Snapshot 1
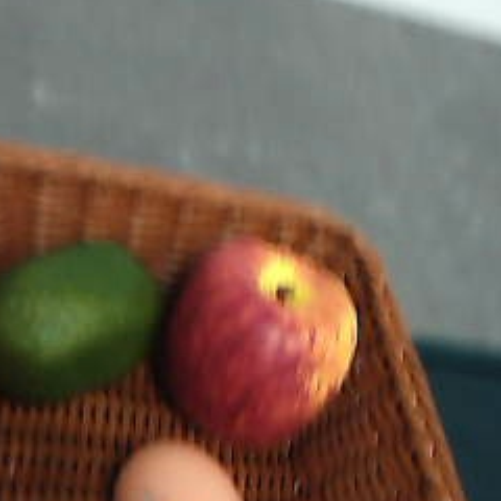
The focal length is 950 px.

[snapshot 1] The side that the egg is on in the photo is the left.
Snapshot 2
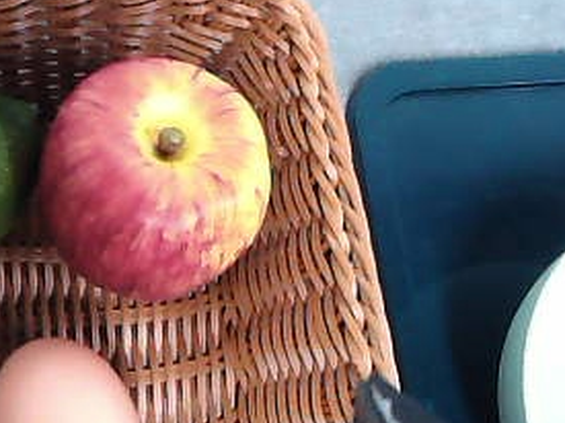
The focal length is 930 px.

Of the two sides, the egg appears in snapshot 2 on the left.
